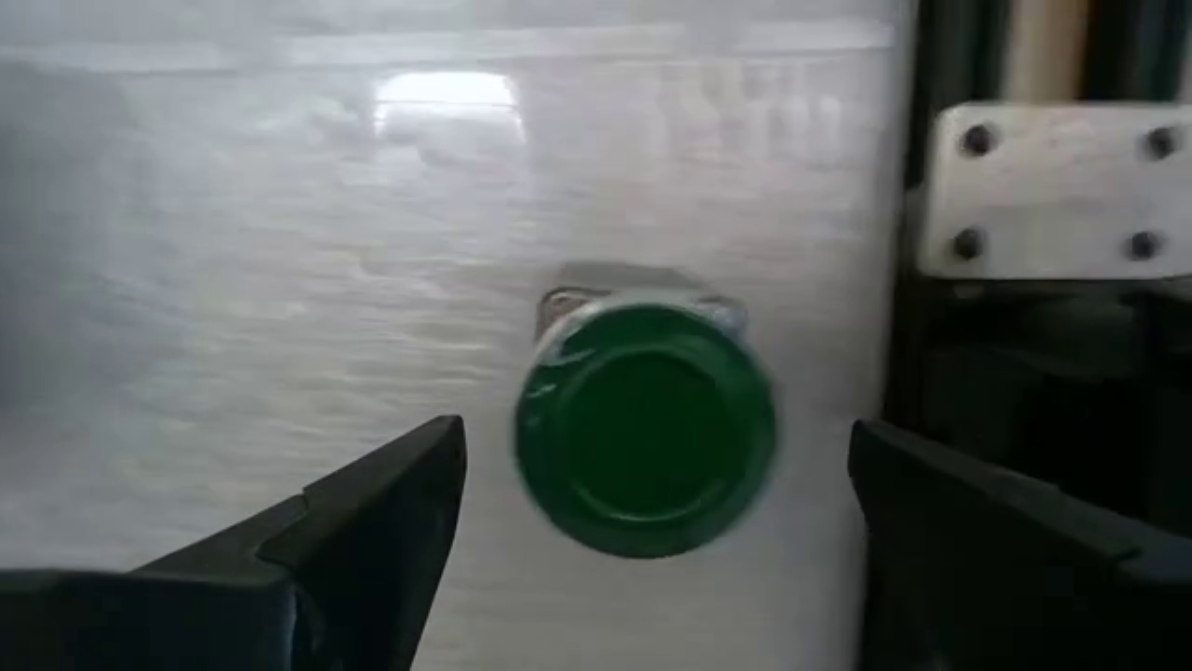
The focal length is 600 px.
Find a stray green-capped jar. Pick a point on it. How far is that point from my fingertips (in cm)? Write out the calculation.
Where the fingertips would meet: pixel (660, 441), depth ≈ 10.9 cm
Stray green-capped jar: pixel (649, 427), depth ≈ 9.7 cm
Forward = object depth − fingertip depth = 9.7 − 10.9 = -1.2 cm
Right of the fingertips ≈ -0.3 cm
Down from the fingertips ≈ -0.4 cm
Straight-line distance = √(forward² + right² + down²) = √((-1.2)² + (-0.3)² + (-0.4)²) = 1.3 cm
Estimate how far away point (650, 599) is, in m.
0.23
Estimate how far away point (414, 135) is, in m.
0.19
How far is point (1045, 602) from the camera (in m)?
0.07
